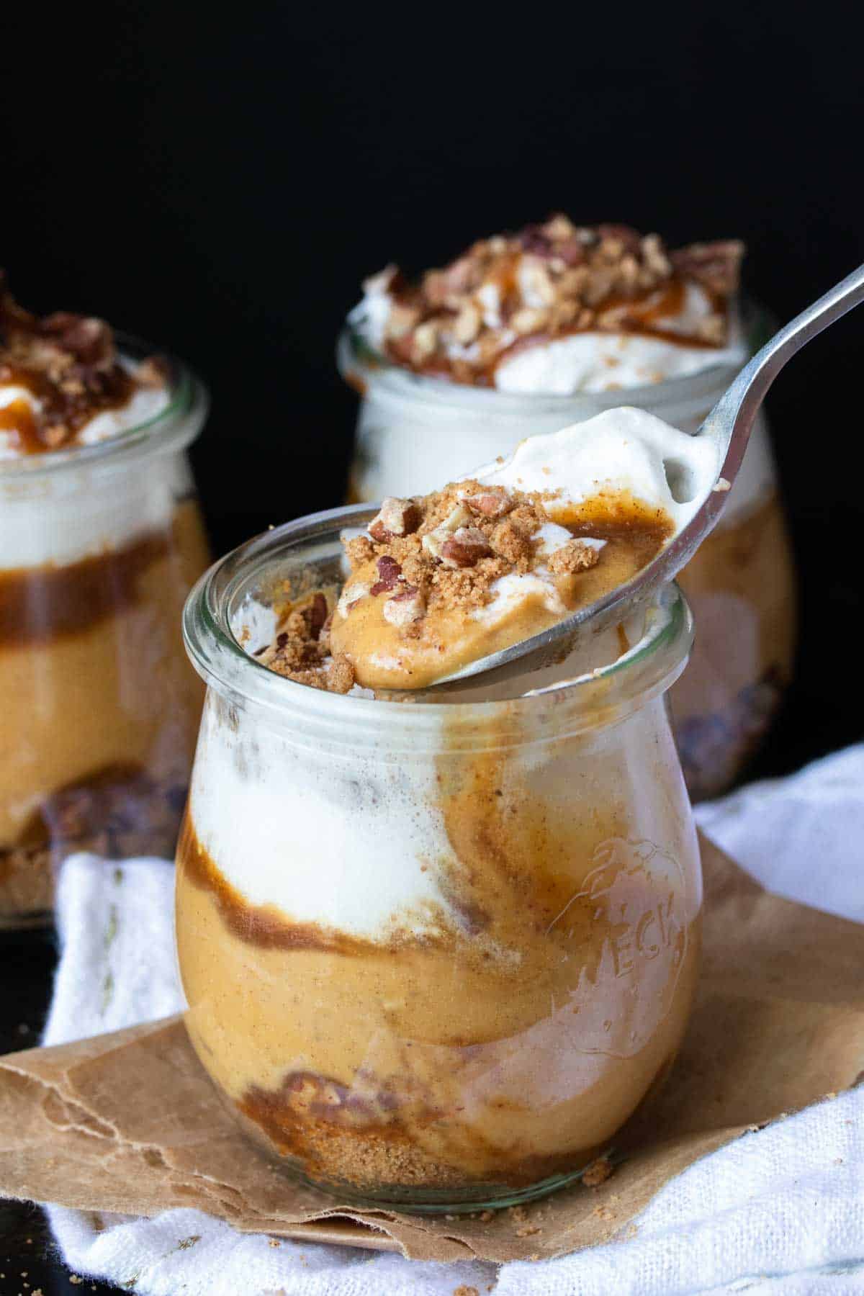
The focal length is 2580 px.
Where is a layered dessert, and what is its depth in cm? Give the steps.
Pixel: (442, 832)
Edges: (390, 1202), (500, 463)
Span in the image = √((500 - 390)² + (1202 - 463)²) = 747 px
True span ≈ 9.4 cm
Distance from the camera = focal length × true span / span in the image = 2580 × 9.4 / 747 = 32.5 cm
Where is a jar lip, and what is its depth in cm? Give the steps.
Pixel: (377, 712)
Edges: (183, 626), (677, 677)
Span in the image = √((677 - 183)² + (677 - 626)²) = 497 px
True span ≈ 6.2 cm
Distance from the camera = focal length × true span / span in the image = 2580 × 6.2 / 497 = 32.2 cm
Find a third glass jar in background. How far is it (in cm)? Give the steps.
Pixel: (714, 581)
Edges: (345, 328), (792, 667)
Span in the image = √((792 - 345)² + (667 - 328)²) = 561 px
True span ≈ 10.1 cm
Distance from the camera = focal length × true span / span in the image = 2580 × 10.1 / 561 = 46.4 cm
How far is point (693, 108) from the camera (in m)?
0.561
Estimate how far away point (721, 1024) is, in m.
0.371
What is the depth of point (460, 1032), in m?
0.320
